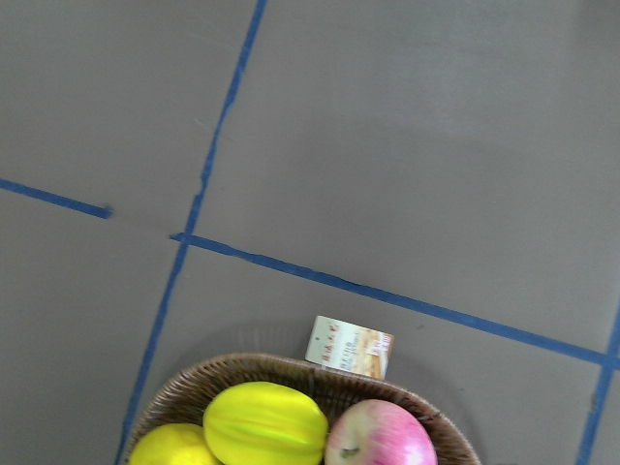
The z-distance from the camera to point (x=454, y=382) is 16 inches.
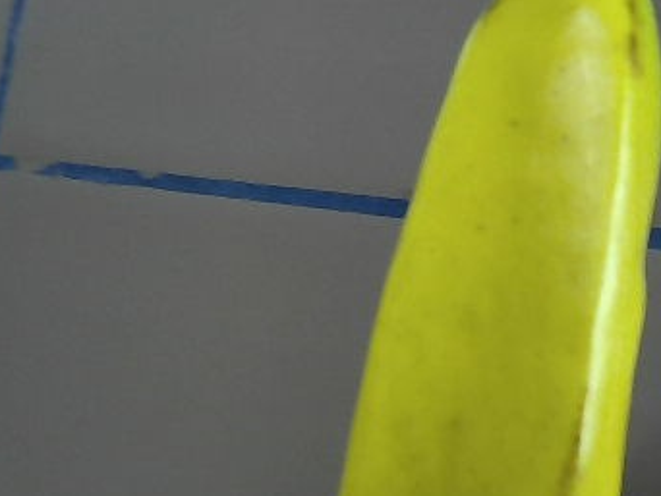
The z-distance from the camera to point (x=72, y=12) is 23 inches.
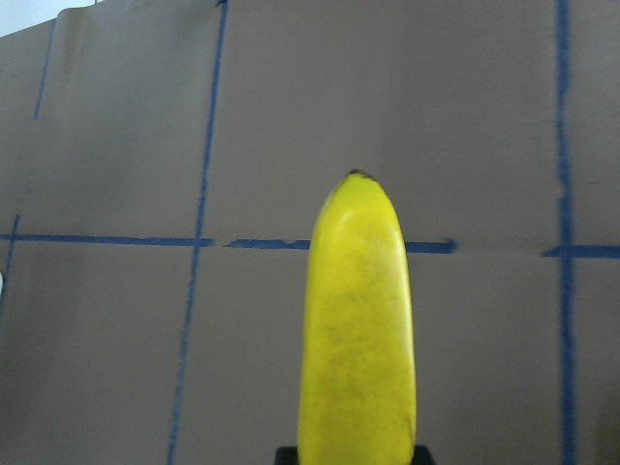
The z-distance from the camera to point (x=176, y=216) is 23 inches.
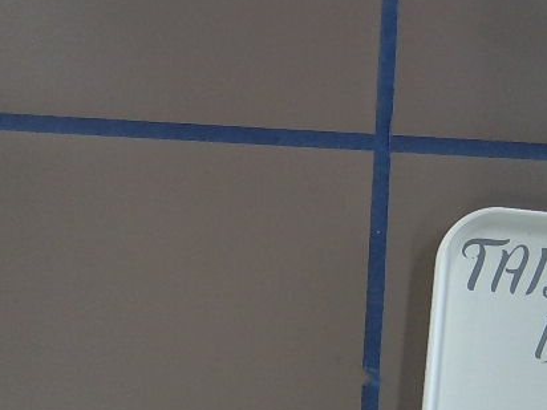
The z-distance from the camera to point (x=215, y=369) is 14 inches.
